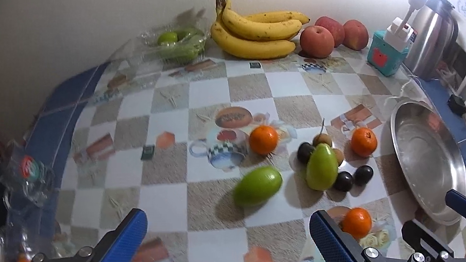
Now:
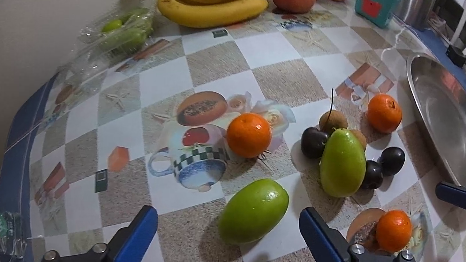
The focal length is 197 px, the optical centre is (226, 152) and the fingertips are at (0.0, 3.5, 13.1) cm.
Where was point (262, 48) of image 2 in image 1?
[284, 83]
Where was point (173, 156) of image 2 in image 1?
[208, 145]
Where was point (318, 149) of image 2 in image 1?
[307, 156]
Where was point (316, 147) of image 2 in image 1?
[306, 155]
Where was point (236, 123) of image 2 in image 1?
[256, 130]
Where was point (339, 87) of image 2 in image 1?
[334, 120]
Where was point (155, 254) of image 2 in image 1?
[181, 209]
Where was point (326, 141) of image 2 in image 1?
[313, 151]
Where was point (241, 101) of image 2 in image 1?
[262, 118]
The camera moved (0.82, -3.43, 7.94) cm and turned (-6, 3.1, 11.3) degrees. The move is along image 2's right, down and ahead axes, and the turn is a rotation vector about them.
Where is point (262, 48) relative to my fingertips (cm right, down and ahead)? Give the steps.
Match in image 1: (284, 83)
Lens distortion: too large to triangulate
Estimated depth ≈ 21.7 cm
Right of the camera ≈ 4.5 cm
Down from the camera ≈ -13.0 cm
From the fingertips = (right, down, depth) − fingertips = (4.5, -13.0, 21.7) − (0.0, 3.5, 13.1) = (4.5, -16.5, 8.6) cm
Is that point where the fingertips would close? no
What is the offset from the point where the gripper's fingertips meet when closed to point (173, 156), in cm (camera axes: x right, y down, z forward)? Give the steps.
Match in image 1: (208, 145)
Lens distortion: small
Without the rotation = (208, 145) rotated by (6, -3.1, -11.3) degrees = (194, 129)
Disparity in y = 129 − 156 = -27 px
Pixels from centre = 129 − 152 = -23 px
Depth = (focal length × move down − pixels from centre × move ahead) ÷ disparity = (197 × (-3.43) − (-23) × 7.94) ÷ (-27) = (-675.71 − (-182.62)) ÷ (-27) = -493.09 ÷ (-27) = 18.3 cm
Right of the camera ≈ -5.1 cm
Down from the camera ≈ 0.4 cm
From the fingertips = (right, down, depth) − fingertips = (-5.1, 0.4, 18.3) − (0.0, 3.5, 13.1) = (-5.1, -3.1, 5.2) cm
Is that point where the fingertips would close? no
